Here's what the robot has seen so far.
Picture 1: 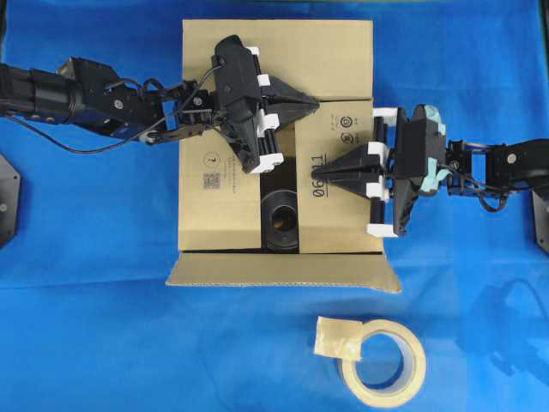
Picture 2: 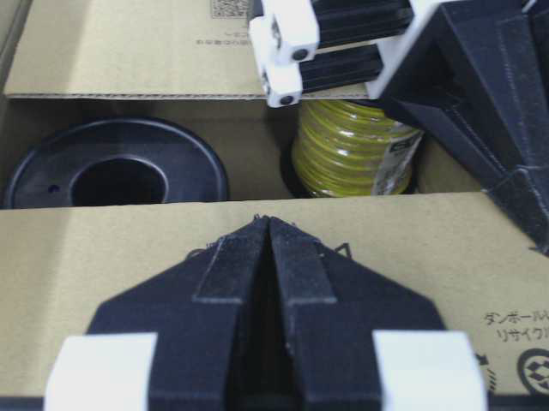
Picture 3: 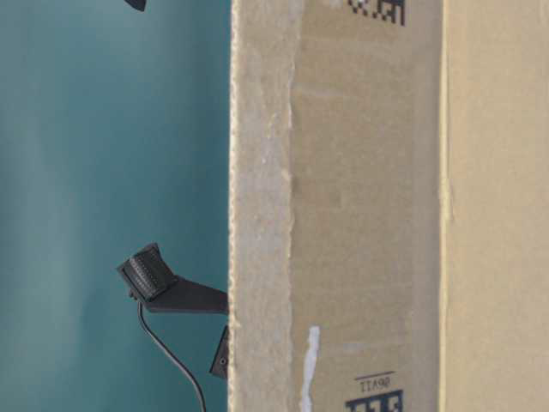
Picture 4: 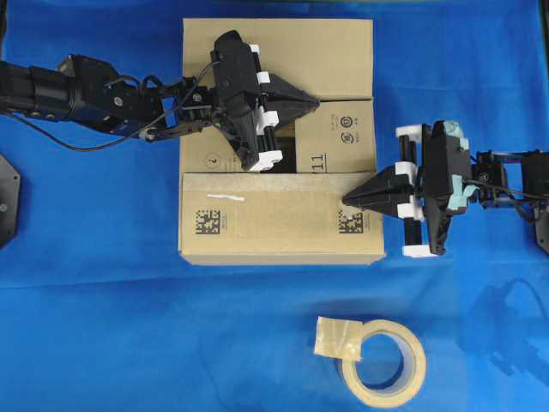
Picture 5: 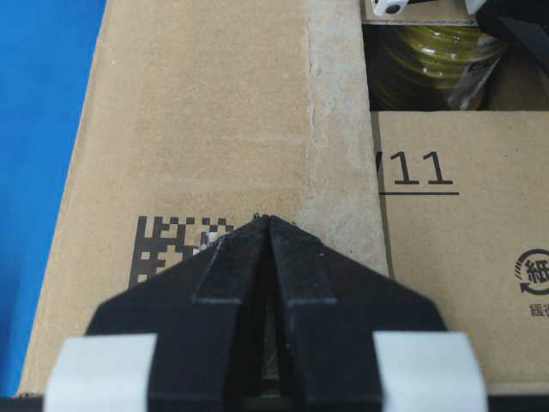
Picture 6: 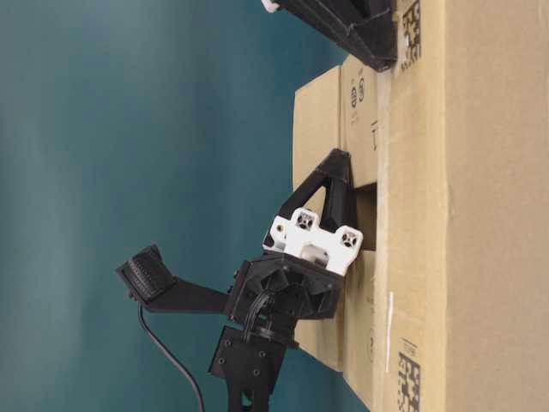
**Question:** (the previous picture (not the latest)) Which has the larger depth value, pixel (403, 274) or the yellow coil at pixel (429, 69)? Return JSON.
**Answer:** {"estimate": "yellow coil at pixel (429, 69)"}

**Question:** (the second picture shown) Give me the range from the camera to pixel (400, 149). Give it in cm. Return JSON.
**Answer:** {"estimate_cm": 18.6}

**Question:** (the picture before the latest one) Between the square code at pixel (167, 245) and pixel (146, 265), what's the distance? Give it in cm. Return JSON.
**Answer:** {"estimate_cm": 0.7}

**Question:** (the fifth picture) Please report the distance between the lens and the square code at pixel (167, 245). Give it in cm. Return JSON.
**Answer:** {"estimate_cm": 13.5}

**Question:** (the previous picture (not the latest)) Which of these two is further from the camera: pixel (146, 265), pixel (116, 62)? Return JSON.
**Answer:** {"estimate": "pixel (116, 62)"}

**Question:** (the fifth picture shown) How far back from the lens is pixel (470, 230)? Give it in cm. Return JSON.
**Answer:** {"estimate_cm": 14.2}

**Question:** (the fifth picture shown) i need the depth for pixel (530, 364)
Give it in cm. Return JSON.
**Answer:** {"estimate_cm": 12.7}

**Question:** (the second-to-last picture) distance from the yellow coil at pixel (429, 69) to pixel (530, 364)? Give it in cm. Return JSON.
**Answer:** {"estimate_cm": 11.0}

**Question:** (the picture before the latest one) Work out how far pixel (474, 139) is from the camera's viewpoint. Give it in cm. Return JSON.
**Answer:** {"estimate_cm": 15.4}

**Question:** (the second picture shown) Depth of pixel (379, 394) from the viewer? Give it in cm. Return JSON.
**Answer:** {"estimate_cm": 7.2}

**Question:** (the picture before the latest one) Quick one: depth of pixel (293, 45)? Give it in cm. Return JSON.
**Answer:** {"estimate_cm": 16.6}

